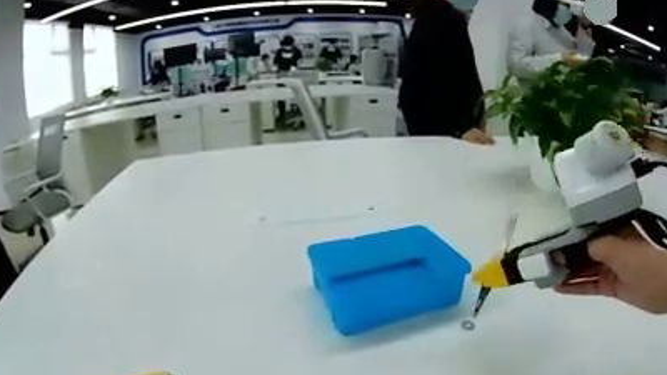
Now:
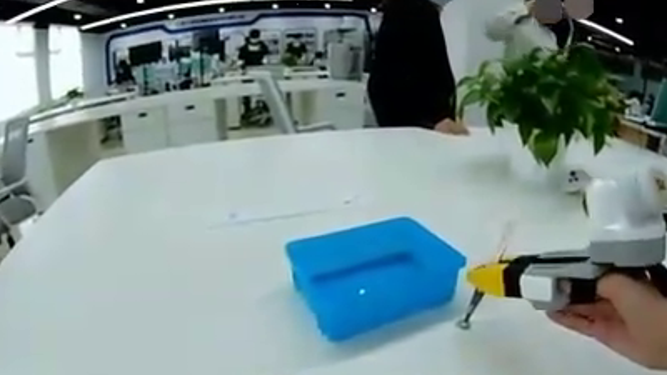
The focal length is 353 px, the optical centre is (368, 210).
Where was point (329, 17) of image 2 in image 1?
[363, 22]
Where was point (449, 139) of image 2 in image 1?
[475, 148]
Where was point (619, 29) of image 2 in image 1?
[650, 36]
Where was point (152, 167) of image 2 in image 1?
[187, 169]
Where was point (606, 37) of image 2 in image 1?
[637, 45]
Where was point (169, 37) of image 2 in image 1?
[204, 39]
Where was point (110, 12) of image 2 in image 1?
[145, 13]
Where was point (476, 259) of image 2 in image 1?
[481, 262]
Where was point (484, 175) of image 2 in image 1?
[505, 185]
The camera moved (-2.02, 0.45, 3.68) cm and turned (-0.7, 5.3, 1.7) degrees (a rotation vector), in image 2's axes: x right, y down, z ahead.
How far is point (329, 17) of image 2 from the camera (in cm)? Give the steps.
Match in image 1: (363, 22)
Lens distortion: too large to triangulate
Depth ≈ 479.6 cm
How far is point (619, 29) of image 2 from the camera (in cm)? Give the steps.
Match in image 1: (650, 36)
Lens distortion: too large to triangulate
Depth ≈ 382.8 cm
